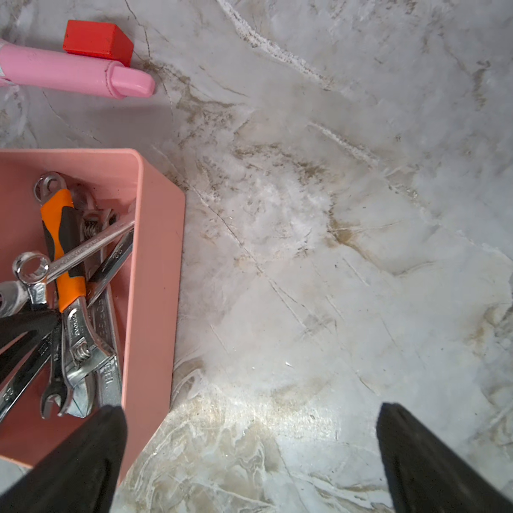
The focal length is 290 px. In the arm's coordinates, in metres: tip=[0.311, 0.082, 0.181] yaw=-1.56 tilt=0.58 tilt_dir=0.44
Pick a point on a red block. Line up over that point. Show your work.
Red block: at (92, 38)
Spot straight below the gripper: (304, 327)
Offset right in the image ≈ -0.198 m
Offset up in the image ≈ 0.255 m
Image right, in the arm's axes = (cos(yaw), sin(yaw)) = (cos(-1.56), sin(-1.56)) = (0.011, -1.000)
Image up, in the arm's axes = (-sin(yaw), cos(yaw)) = (1.000, 0.011)
Move = offset right × image right + offset up × image up = -0.198 × (0.011, -1.000) + 0.255 × (1.000, 0.011) = (0.253, 0.201) m
Goal = tip + move = (0.311, 0.082) + (0.253, 0.201) = (0.564, 0.283) m
Length of the move = √(0.253² + 0.201²) = 0.323 m
Lined up already (within 0.02 m)? 0.323 ≥ 0.02, so no
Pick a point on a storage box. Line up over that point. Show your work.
Storage box: at (118, 175)
Spot straight below the gripper: (304, 327)
Offset right in the image ≈ -0.161 m
Offset up in the image ≈ 0.126 m
Image right, in the arm's axes = (cos(yaw), sin(yaw)) = (cos(-1.56), sin(-1.56)) = (0.011, -1.000)
Image up, in the arm's axes = (-sin(yaw), cos(yaw)) = (1.000, 0.011)
Move = offset right × image right + offset up × image up = -0.161 × (0.011, -1.000) + 0.126 × (1.000, 0.011) = (0.124, 0.162) m
Goal = tip + move = (0.311, 0.082) + (0.124, 0.162) = (0.435, 0.244) m
Length of the move = √(0.124² + 0.162²) = 0.204 m
Lined up already (within 0.02 m)? 0.204 ≥ 0.02, so no
